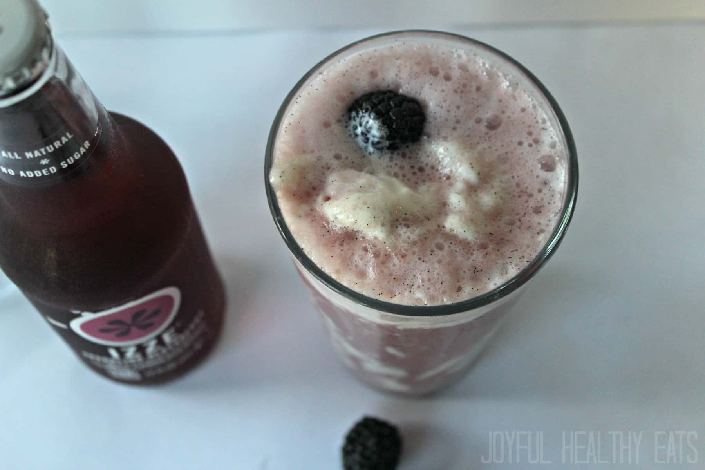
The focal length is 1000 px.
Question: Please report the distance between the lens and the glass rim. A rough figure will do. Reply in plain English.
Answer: About 264 millimetres from the camera.

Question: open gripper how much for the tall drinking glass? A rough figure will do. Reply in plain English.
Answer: I'd say 75 millimetres.

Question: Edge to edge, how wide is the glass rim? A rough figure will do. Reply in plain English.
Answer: About 84 millimetres across.

